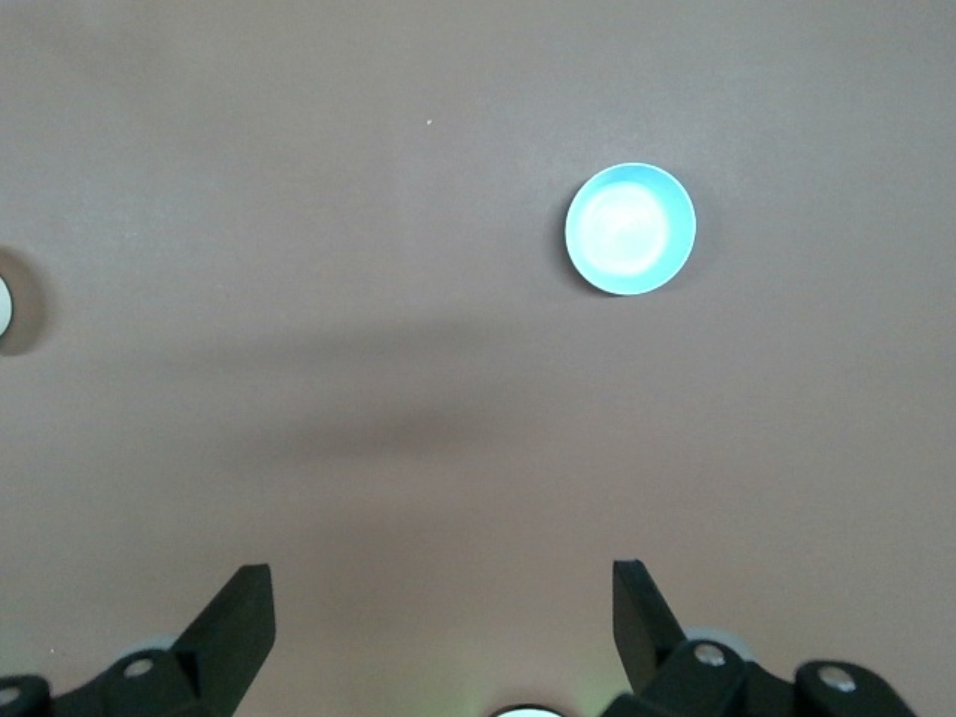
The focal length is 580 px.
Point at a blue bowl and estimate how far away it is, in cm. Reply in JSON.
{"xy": [632, 223], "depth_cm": 56.5}
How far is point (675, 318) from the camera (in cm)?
59.0
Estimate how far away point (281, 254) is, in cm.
59.8
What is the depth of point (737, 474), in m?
0.620
